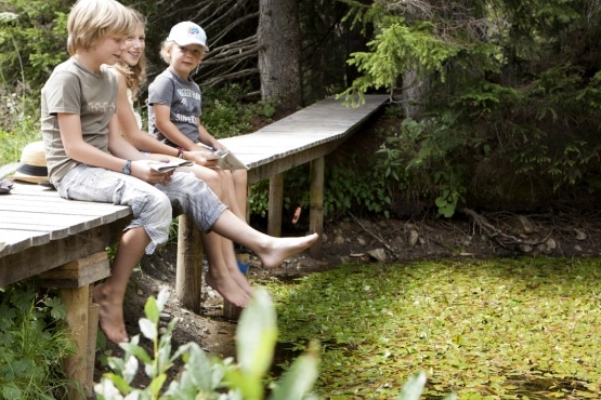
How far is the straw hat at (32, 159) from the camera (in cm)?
409.4
